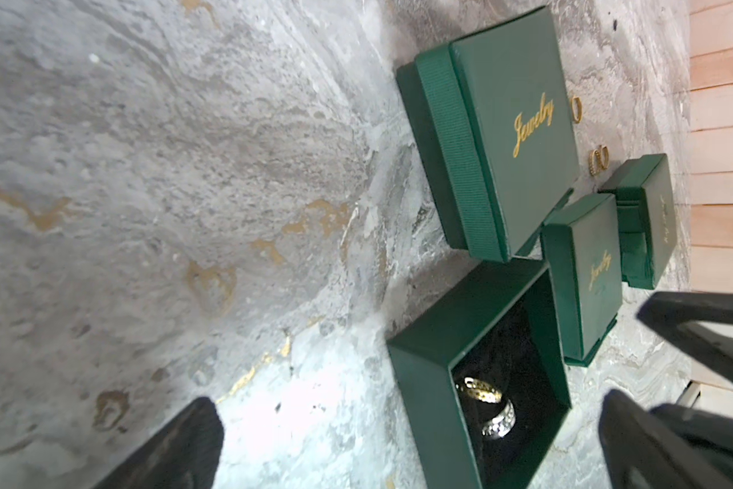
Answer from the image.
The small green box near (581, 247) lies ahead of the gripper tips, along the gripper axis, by 13.7 cm.
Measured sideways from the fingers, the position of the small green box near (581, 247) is 10.8 cm right.
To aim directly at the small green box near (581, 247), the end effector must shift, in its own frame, down.
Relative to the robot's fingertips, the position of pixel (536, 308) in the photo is higher.
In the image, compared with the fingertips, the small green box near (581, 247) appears higher.
